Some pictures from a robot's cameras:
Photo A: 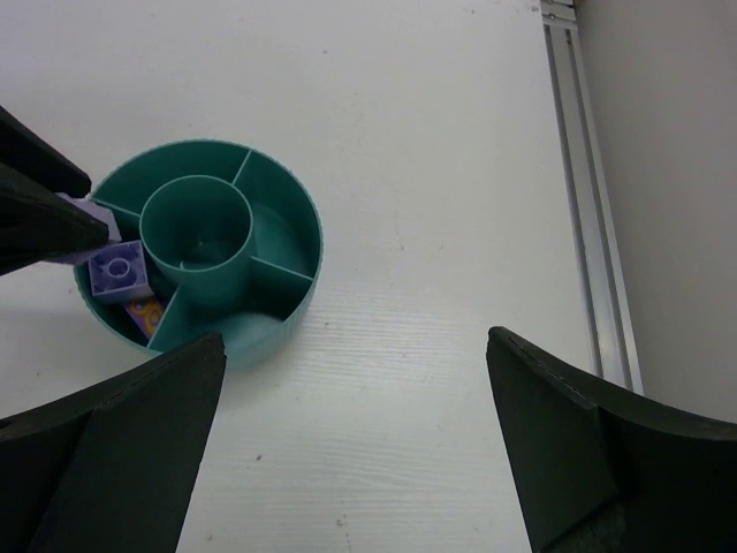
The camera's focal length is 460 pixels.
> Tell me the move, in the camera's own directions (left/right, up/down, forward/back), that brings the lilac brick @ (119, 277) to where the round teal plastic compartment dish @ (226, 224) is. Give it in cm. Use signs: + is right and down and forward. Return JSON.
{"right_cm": 5.3, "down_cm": -3.7, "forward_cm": 4.1}
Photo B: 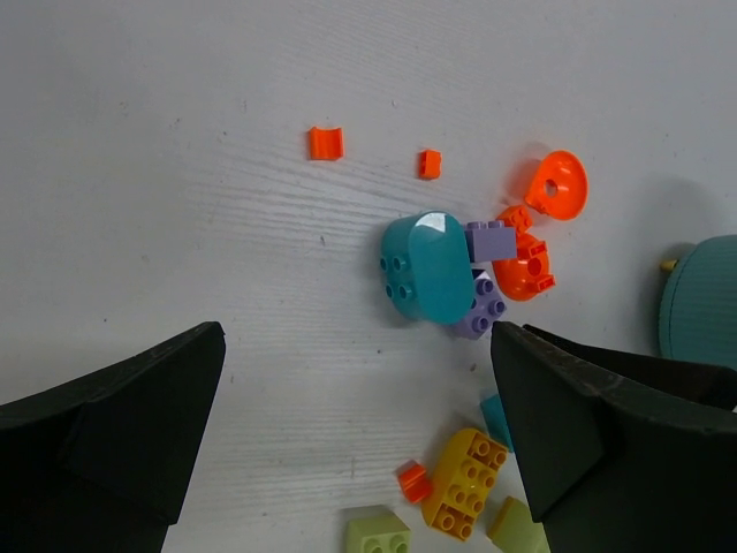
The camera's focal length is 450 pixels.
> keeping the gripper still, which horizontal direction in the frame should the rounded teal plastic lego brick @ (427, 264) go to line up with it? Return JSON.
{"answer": "left"}
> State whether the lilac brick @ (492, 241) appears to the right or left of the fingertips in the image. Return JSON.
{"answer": "right"}
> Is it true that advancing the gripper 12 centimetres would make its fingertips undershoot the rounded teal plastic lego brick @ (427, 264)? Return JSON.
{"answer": false}
